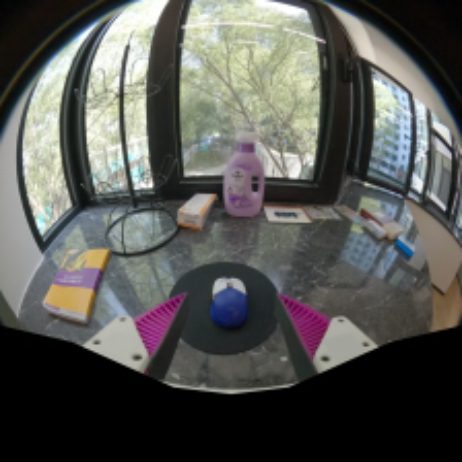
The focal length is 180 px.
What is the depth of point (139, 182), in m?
0.674
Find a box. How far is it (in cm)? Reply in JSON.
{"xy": [194, 213], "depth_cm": 50.6}
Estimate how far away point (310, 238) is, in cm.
50.8
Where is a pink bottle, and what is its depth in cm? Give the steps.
Position in the image: (240, 199)
Edges: (225, 174), (262, 174)
Span in pixels = 262 - 225 = 37 px
Actual span ~ 11.4 cm
Depth = focal length * actual span / span in pixels = 180 * 11.4 / 37 = 55.5 cm
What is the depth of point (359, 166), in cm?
106.4
